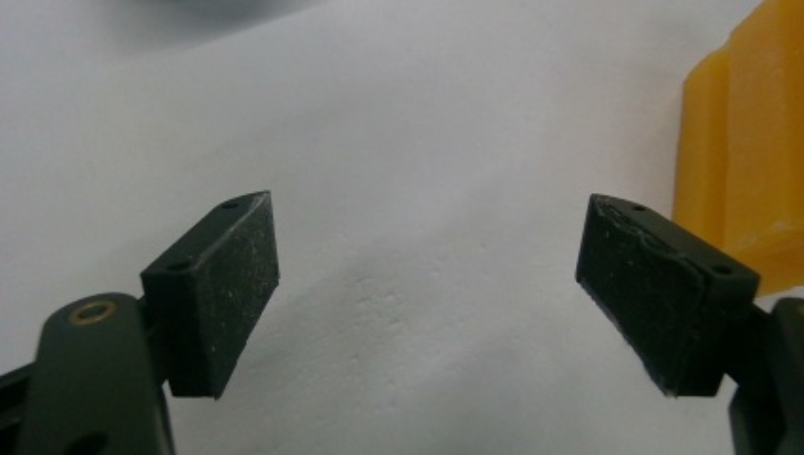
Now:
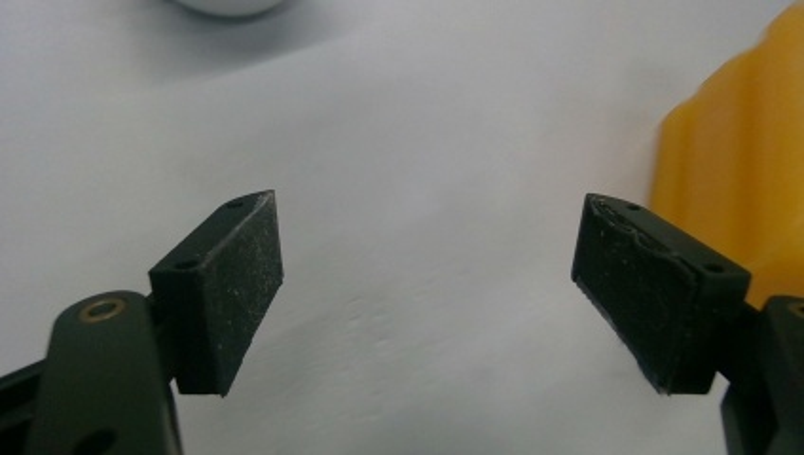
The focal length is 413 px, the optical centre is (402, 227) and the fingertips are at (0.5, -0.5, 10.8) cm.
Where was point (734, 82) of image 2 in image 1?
[774, 22]
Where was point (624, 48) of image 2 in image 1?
[640, 1]
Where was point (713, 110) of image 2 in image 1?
[752, 54]
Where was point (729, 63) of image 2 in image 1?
[762, 6]
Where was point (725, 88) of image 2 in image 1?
[766, 27]
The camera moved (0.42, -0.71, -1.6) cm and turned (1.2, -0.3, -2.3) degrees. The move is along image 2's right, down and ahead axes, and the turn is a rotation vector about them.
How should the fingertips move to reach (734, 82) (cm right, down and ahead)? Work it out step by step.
Same point in image 1: (774, 22)
Lens distortion: small
With the camera's turn undone = (774, 22) rotated by (-1.2, 0.3, 2.3) degrees = (782, 47)
Shift in x = 782 - 734 = 48 px
Pixels from centre = 782 - 402 = 380 px
Depth = (focal length * move right - pixels from centre * move ahead) / shift = (413 * 0.42 - 380 * (-1.6)) / 48 = (173.46 - (-608)) / 48 = 781.46 / 48 = 16.3 cm
Right of the camera ~ 13.3 cm
Down from the camera ~ -5.8 cm
Offset = (right, down, depth) - fingertips = (13.3, -5.8, 16.3) - (0.5, -0.5, 10.8) = (12.8, -5.3, 5.5) cm
Would closing now pinch that exact spot? no
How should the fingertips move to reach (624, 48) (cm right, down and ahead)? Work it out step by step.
Same point in image 1: (640, 1)
Lens distortion: small
With the camera's turn undone = (640, 1) rotated by (-1.2, 0.3, 2.3) degrees = (649, 21)
Shift in y = 21 - 48 = -27 px
Pixels from centre = 21 - 227 = -206 px
Depth = (focal length * move down - pixels from centre * move ahead) / shift = (413 * (-0.71) - (-206) * (-1.6)) / (-27) = (-293.23 - 329.6) / (-27) = -622.83 / (-27) = 23.1 cm
Right of the camera ~ 12.6 cm
Down from the camera ~ -10.2 cm
Offset = (right, down, depth) - fingertips = (12.6, -10.2, 23.1) - (0.5, -0.5, 10.8) = (12.1, -9.7, 12.3) cm
Would closing now pinch that exact spot? no
